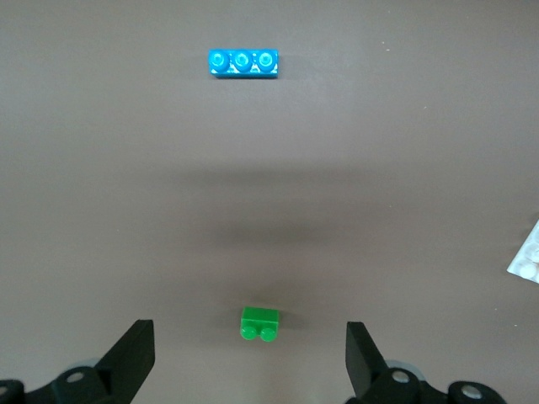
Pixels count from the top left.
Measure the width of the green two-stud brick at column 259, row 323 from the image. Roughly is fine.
6cm
